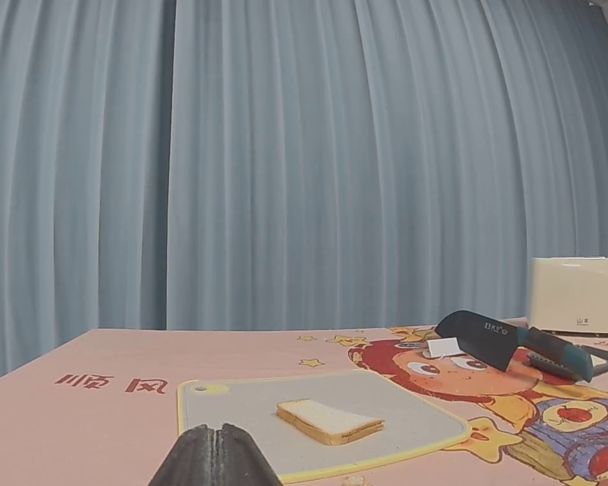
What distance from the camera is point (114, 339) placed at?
0.537 meters

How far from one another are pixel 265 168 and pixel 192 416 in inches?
41.95

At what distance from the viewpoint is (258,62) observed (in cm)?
125.4

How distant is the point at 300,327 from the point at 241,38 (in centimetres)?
117.6

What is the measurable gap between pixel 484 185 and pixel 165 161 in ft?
4.439

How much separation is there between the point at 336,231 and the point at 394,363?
80.1 cm

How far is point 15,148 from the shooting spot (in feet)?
3.185

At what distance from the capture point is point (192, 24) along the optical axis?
1.178m

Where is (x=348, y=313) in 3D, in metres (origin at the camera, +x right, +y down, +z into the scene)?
(0.173, 0.264, 1.269)

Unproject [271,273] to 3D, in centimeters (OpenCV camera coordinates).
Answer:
(-11.6, 11.0, 121.8)

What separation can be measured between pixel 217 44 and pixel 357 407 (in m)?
1.372

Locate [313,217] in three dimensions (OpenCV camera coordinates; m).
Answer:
(0.036, -0.097, 1.257)

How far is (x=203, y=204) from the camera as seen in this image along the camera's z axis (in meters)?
1.173

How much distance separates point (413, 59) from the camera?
1414 mm

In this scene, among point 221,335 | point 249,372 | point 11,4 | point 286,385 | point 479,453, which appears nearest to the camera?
point 479,453

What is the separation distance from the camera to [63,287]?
1.025 m

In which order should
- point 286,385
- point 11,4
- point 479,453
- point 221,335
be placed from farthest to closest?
point 11,4, point 221,335, point 286,385, point 479,453

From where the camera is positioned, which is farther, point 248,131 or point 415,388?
point 248,131

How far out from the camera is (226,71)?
1195mm

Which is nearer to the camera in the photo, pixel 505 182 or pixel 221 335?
pixel 221 335

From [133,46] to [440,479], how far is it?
1549 millimetres

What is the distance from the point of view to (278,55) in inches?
49.66

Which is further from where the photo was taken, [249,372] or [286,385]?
[249,372]
